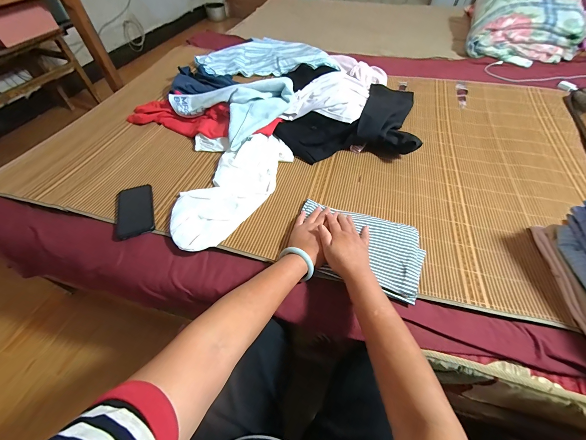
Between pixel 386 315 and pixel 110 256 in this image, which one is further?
pixel 110 256

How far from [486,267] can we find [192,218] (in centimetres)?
65.2

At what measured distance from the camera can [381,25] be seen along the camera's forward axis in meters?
1.46

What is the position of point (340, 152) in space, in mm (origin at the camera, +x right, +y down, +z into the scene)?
(143, -204, 756)

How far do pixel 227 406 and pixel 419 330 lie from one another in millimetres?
361

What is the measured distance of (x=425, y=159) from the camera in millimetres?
756

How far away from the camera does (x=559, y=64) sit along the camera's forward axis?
1.08m

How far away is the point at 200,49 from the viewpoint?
3.663 feet

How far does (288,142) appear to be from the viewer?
29.75 inches

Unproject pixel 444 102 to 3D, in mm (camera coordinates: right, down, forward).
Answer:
(572, -444, 945)

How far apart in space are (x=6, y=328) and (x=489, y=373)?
1.38m

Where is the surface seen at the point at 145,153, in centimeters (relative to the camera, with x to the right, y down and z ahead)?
(-43.9, -19.7, 74.5)

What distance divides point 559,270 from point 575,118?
2.289ft

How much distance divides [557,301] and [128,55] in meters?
2.76

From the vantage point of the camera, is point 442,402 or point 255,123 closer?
point 442,402

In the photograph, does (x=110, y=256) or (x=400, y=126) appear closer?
(x=110, y=256)

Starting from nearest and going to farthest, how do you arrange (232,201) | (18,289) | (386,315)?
(386,315)
(232,201)
(18,289)

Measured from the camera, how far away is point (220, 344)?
12.35 inches

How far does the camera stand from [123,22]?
1803mm

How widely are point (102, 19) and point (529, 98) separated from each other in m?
2.58

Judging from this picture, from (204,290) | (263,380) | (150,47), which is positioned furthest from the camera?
(150,47)

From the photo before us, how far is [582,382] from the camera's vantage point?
41.3 cm

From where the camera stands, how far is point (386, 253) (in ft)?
1.71
